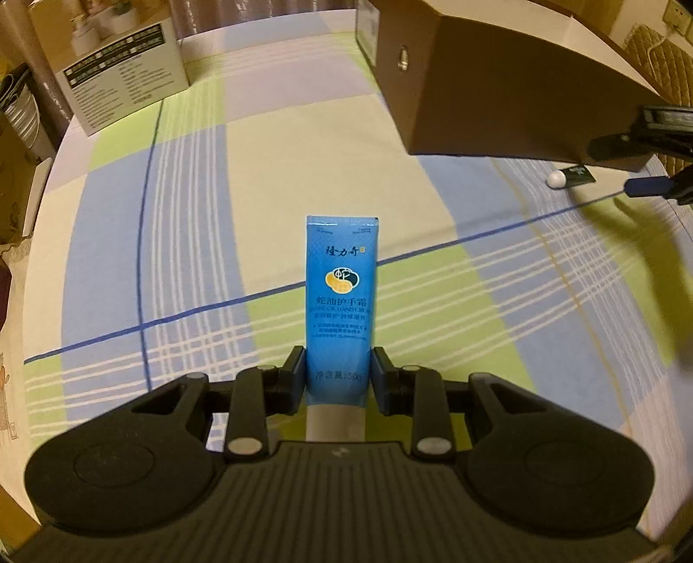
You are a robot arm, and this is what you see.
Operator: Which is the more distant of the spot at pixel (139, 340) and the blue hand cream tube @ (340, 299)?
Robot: The spot at pixel (139, 340).
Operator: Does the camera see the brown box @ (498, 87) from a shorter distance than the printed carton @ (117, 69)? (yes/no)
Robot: Yes.
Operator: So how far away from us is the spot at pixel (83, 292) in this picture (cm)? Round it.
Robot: 18 cm.
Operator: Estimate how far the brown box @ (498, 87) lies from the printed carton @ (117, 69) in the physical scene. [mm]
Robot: 341 mm.
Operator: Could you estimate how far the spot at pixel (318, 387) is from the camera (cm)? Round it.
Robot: 13 cm.
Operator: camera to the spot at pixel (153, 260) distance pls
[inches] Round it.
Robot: 8 in.
